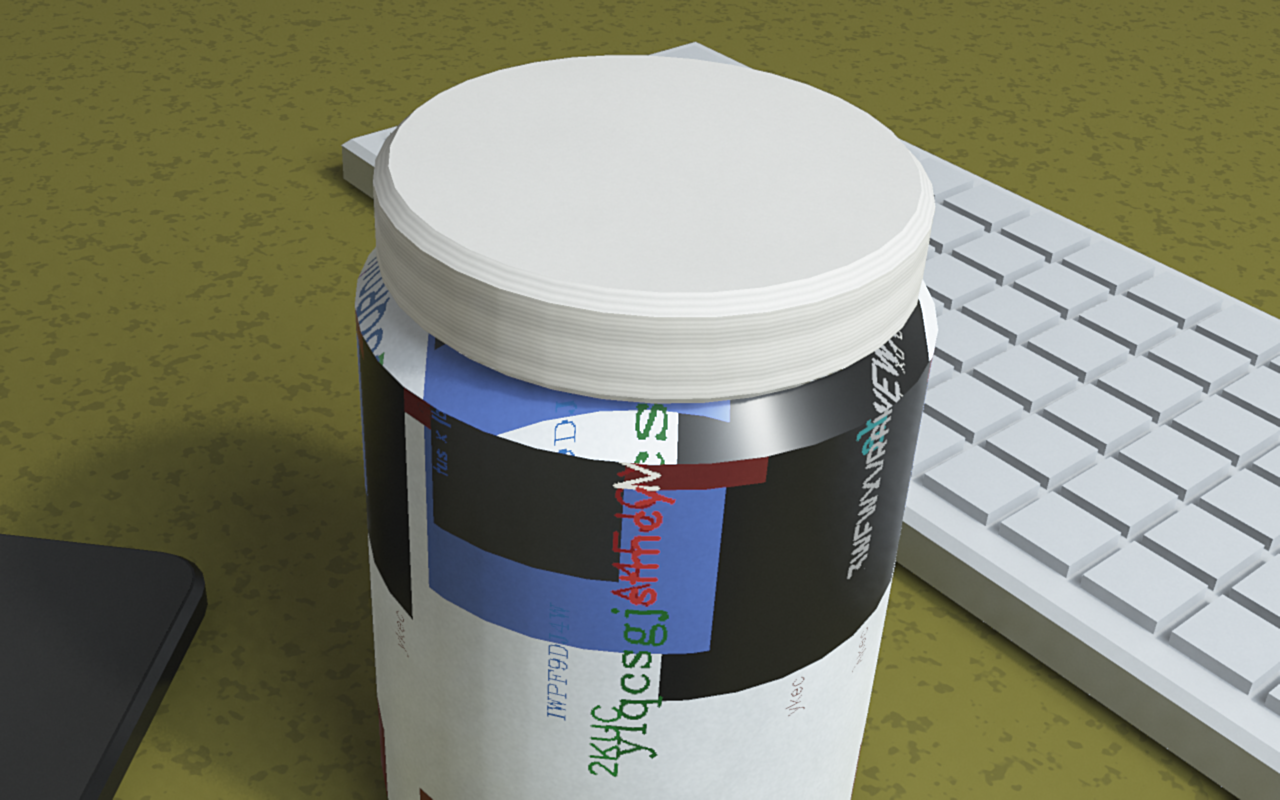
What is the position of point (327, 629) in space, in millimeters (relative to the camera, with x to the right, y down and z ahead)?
(-57, 42, 292)

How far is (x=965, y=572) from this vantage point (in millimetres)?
299

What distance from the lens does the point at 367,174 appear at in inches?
16.78

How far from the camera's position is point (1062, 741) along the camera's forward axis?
0.278 metres

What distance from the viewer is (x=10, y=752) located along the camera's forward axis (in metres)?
0.253

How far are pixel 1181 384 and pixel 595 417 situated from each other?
0.201 meters

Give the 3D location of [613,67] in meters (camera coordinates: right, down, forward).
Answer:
(-0.004, -0.048, 0.229)

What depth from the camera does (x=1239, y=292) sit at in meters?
0.414

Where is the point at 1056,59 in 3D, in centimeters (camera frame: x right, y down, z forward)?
(14.2, -11.6, 54.2)

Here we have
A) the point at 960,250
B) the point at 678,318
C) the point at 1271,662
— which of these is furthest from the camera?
the point at 960,250

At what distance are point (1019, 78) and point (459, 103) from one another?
1.153 feet

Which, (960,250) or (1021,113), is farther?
(1021,113)

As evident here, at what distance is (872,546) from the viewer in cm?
21.0

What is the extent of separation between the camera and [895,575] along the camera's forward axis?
0.313 metres

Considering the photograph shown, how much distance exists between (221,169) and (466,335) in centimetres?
27.9

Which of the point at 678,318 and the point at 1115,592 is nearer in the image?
the point at 678,318

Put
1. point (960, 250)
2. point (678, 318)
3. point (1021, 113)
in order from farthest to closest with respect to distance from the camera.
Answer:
1. point (1021, 113)
2. point (960, 250)
3. point (678, 318)

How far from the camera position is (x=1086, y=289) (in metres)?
0.377

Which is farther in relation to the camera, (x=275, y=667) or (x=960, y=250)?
(x=960, y=250)

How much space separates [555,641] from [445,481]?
2.5cm

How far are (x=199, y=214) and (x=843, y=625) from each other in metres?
0.264

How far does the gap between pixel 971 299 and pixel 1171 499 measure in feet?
0.270

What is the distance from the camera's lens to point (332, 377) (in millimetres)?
360
